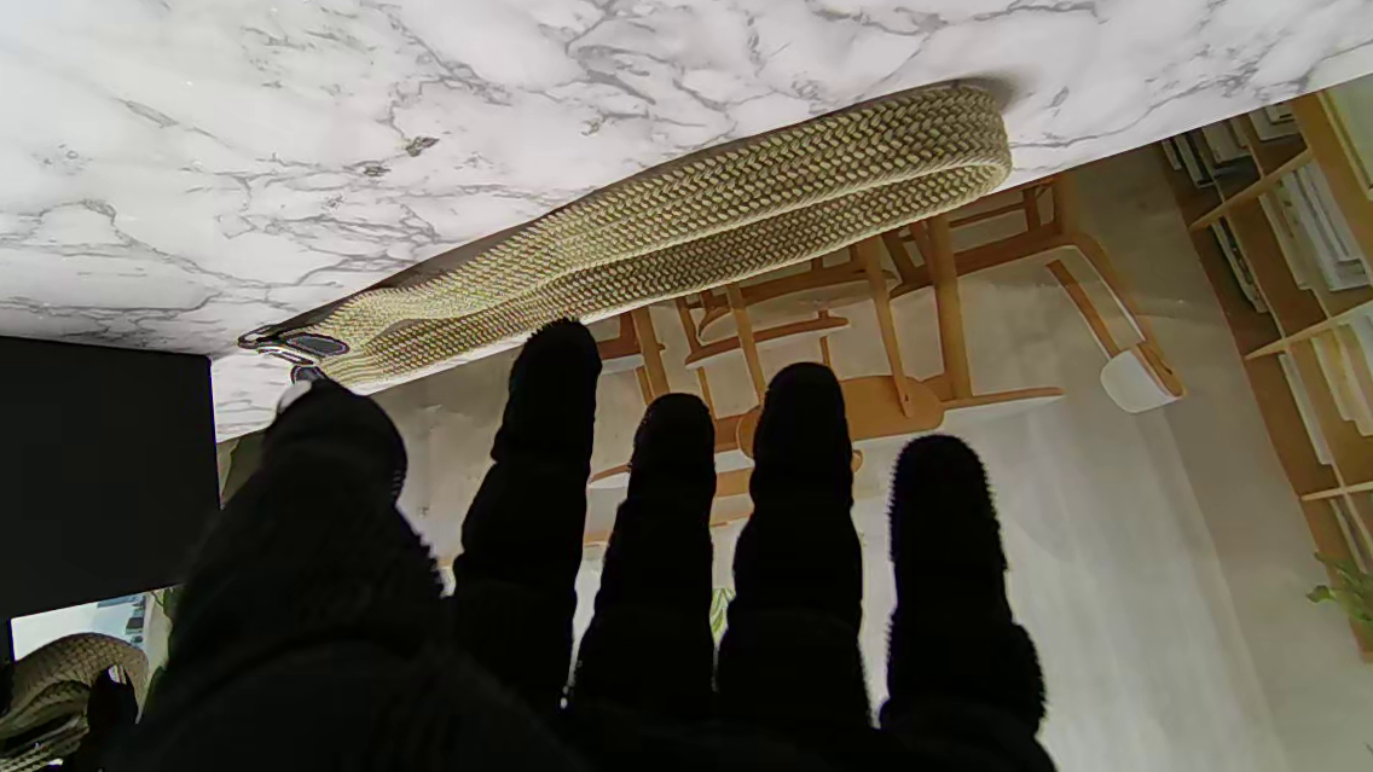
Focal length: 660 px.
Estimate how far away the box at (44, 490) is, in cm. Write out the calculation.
True size ≈ 14.3 cm
Edge pixels: (44, 341), (44, 610)
Size in the image = 610 - 341 = 269 px
Depth = focal length · true size / size in the image = 660 · 14.3 / 269 = 35.1 cm
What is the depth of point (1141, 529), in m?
0.505
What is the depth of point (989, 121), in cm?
26.3
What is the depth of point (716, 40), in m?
0.211
